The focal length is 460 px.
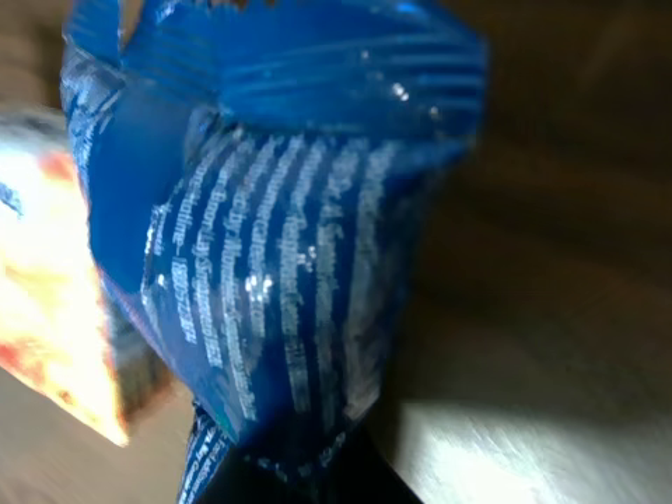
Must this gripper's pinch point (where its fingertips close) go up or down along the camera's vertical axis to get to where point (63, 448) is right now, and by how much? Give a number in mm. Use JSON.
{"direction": "down", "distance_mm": 57}

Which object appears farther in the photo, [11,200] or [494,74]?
[11,200]

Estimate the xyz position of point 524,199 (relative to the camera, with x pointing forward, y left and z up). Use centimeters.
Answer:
(6.7, -2.7, 0.7)

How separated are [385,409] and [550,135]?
6.0 cm

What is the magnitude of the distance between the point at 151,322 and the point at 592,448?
7.1cm

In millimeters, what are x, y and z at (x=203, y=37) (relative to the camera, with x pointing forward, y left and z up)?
(62, 19, 30)

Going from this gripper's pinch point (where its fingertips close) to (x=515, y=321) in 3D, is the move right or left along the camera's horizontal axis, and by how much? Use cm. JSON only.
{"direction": "right", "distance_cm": 3.8}

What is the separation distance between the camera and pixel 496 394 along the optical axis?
0.081 meters

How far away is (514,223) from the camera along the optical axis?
0.069 m

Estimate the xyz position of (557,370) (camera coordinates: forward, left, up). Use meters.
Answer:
(0.074, -0.034, -0.018)

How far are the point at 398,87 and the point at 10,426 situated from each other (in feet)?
0.907

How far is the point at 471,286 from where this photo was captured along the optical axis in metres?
0.076

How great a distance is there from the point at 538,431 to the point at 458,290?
27 mm

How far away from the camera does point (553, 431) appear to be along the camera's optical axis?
7.7 cm

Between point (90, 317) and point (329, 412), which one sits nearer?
point (329, 412)

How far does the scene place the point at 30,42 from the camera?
0.355ft

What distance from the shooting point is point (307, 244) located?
53 mm

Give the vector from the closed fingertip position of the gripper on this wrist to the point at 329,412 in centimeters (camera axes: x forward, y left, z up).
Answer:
(-3.0, -0.8, 1.2)

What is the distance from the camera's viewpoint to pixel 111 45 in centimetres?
6.5

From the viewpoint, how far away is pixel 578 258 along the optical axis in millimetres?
67

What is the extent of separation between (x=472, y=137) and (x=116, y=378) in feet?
0.288

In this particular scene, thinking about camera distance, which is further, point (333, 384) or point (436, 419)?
point (436, 419)

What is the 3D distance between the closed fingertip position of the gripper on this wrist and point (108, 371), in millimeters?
42

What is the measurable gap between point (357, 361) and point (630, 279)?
0.126ft

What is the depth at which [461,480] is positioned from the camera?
0.299ft
